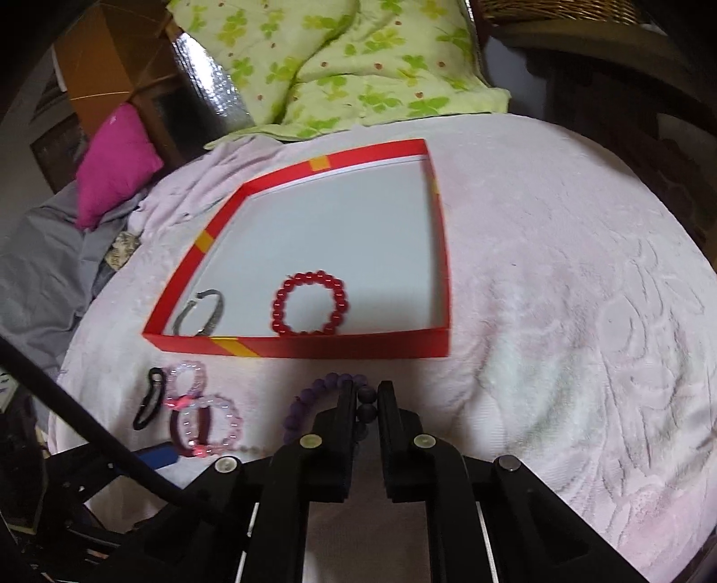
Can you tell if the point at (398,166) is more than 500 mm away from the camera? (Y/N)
N
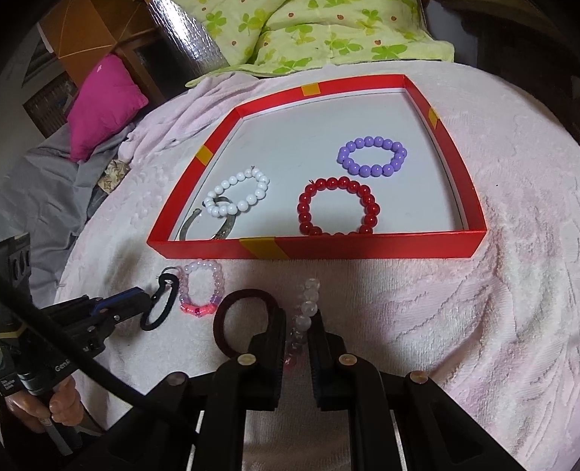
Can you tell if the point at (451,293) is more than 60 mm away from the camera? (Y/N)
Y
